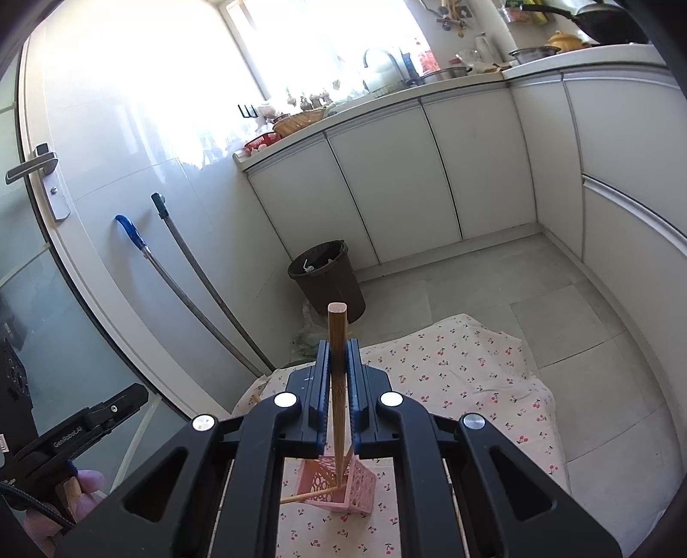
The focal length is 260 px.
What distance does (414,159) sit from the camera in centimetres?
94.3

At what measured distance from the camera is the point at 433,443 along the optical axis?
5.7 centimetres

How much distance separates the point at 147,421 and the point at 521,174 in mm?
1465

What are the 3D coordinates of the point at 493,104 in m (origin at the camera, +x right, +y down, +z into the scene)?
(0.615, -0.711, 0.737)

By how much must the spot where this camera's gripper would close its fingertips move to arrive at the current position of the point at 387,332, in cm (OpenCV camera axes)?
(18.5, 14.9, 85.9)

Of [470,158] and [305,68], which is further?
[305,68]

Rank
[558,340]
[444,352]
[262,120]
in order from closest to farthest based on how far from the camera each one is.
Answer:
[444,352], [558,340], [262,120]

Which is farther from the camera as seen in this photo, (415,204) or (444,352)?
(415,204)

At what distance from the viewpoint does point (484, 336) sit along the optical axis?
465mm

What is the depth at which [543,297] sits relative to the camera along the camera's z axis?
74.5 centimetres

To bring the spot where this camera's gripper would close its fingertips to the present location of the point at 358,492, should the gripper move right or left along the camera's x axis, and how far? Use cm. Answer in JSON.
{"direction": "right", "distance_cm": 2.4}

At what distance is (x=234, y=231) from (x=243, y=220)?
0.089 metres

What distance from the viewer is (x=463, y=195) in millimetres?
986

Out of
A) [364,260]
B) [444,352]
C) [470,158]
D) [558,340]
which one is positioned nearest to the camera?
[444,352]

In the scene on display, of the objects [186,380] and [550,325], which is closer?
[186,380]

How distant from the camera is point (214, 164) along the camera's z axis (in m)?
0.902

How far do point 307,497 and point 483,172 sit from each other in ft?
3.854

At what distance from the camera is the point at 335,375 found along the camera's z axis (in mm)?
113

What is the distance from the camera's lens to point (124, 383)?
1.145 feet

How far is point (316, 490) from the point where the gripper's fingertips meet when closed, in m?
0.297

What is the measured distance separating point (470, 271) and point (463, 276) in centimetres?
4.6

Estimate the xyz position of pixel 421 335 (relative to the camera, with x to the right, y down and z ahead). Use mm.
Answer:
(174, 110, 531)

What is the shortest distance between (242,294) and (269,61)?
158.0 centimetres

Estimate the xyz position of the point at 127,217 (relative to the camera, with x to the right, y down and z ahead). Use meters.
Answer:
(-0.556, -0.174, 0.514)

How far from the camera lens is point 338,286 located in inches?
40.21

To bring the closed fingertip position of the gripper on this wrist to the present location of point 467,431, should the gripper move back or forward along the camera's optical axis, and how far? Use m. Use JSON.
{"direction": "back", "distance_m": 0.070}

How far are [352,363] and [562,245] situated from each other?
47.25 inches
